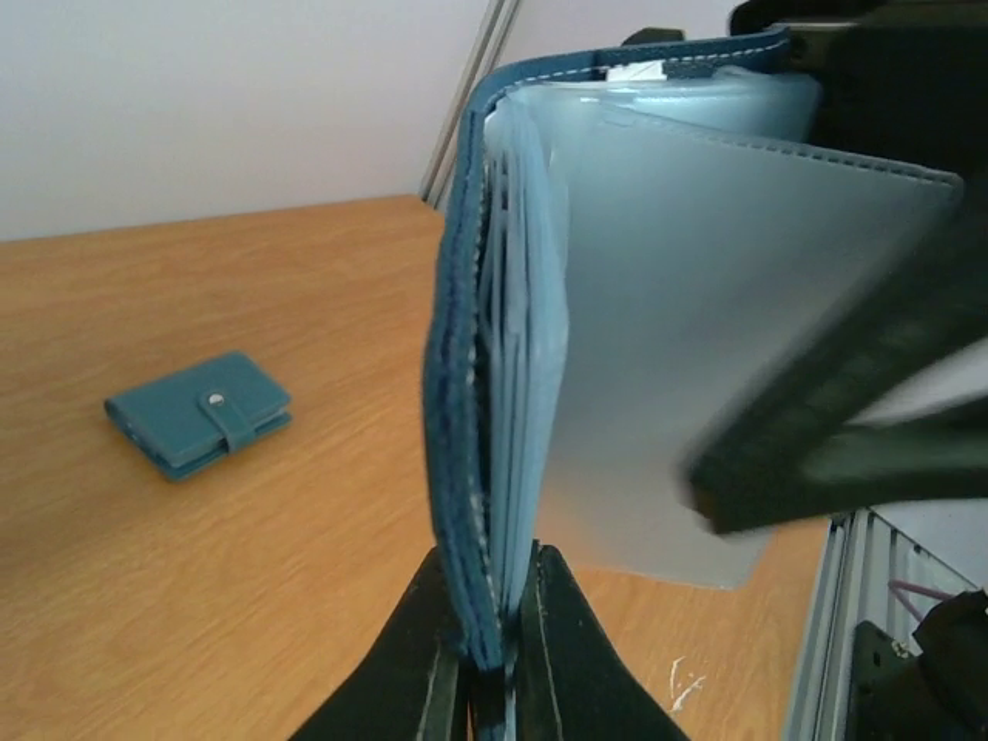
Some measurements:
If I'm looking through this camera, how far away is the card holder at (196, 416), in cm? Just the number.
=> 41.4
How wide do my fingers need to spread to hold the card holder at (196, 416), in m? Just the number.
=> 0.103
